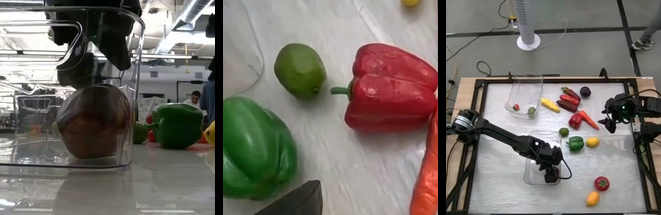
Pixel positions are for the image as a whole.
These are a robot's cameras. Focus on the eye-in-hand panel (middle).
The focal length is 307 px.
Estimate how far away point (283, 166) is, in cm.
25.5
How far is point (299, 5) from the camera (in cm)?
35.7
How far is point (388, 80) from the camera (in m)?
0.237
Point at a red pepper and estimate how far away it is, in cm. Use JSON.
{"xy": [387, 91], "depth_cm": 23.3}
